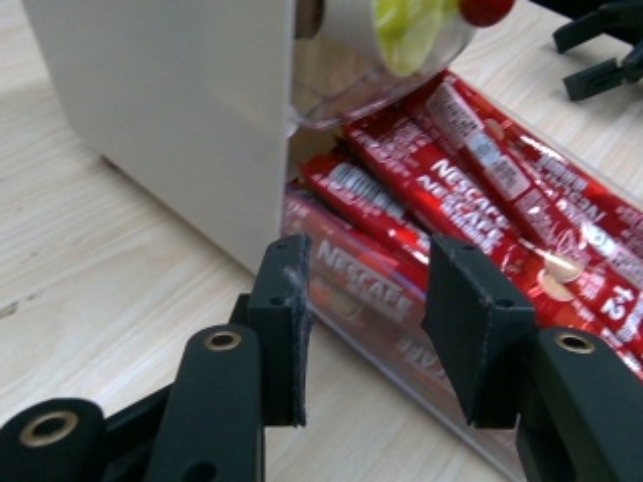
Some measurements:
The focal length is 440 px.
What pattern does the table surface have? It has a pale wood-grain pattern.
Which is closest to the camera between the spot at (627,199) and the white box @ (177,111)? The white box @ (177,111)
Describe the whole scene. A white box-like unit stands on a pale wooden surface, with a clear container of red Nescafé sachets extending from it. Above the sachets is another clear container holding something yellow-green, with something red beside it. The two black jaws of a gripper are in the foreground, and another dark jointed object is at the top right.
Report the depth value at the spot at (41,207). 23.2 cm
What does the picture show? A black robot gripper is reaching towards a clear drawer or tray full of red Nescafé sachets beside a white panel.
